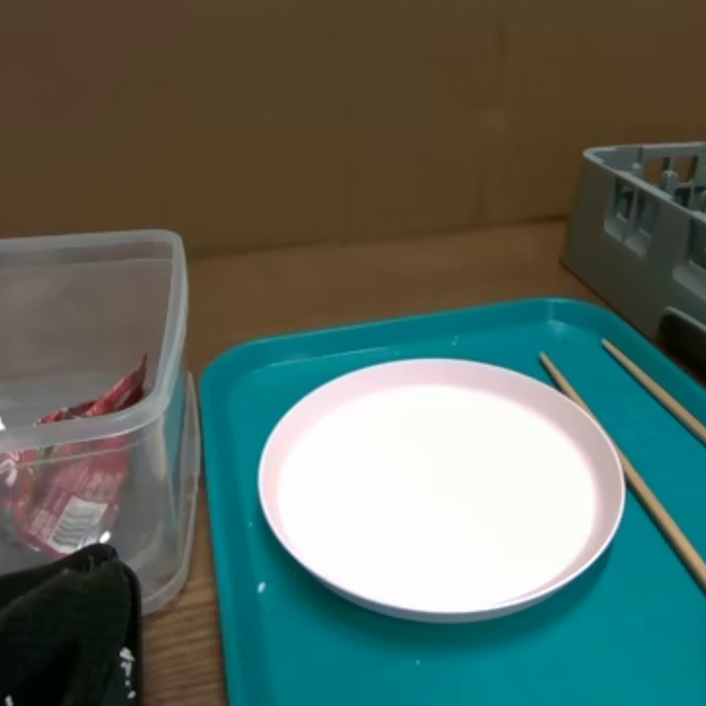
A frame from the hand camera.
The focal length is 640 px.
(1) How far would the fingers have to move in a straight line to touch the plate seen at (444, 483)?
Solution: 25 cm.
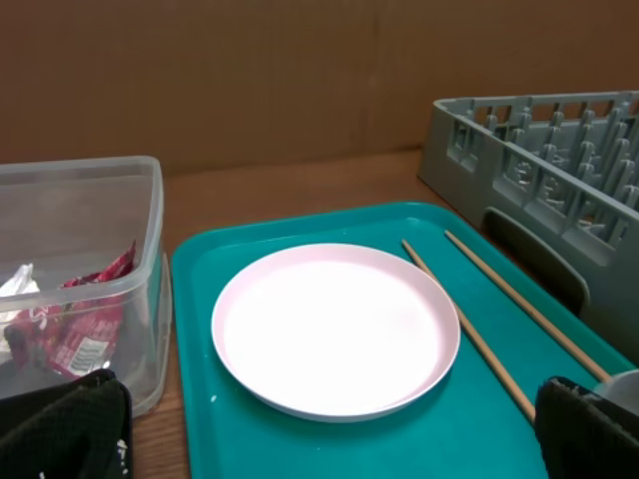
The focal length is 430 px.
(2) How far would the fingers have to move in a straight line to touch the plate seen at (337, 330)?
Solution: 25 cm.
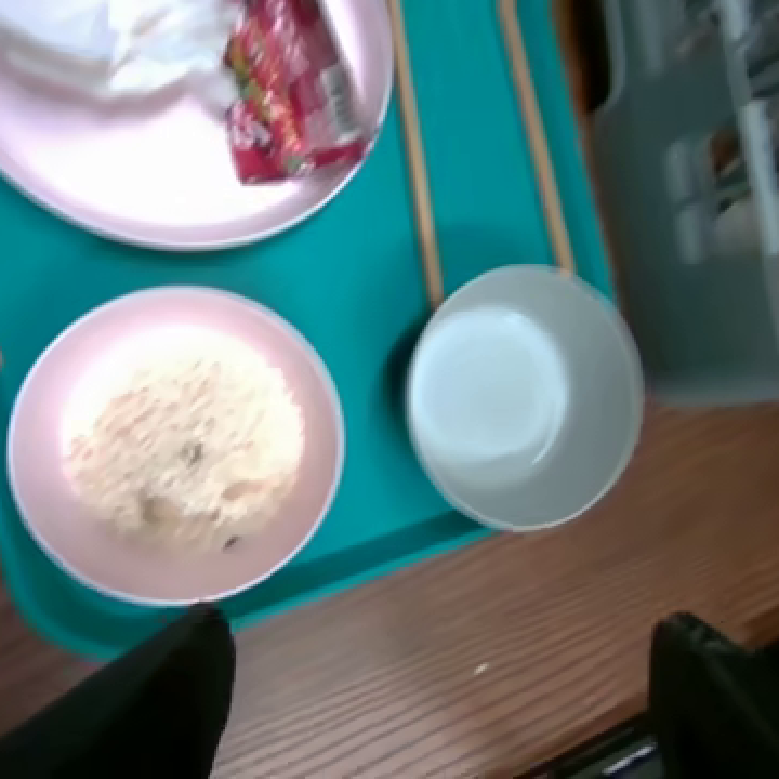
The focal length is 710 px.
(3) How far would the fingers have to move in a straight line to touch the pale pink bowl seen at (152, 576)?
Solution: 22 cm.
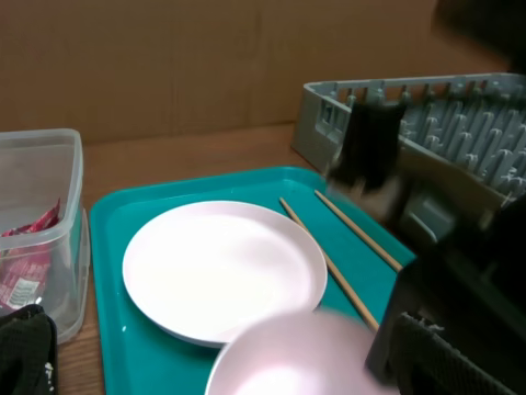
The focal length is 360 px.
(4) How far would the fingers have to move in a straight line to touch the plate seen at (224, 263)?
Solution: 26 cm.
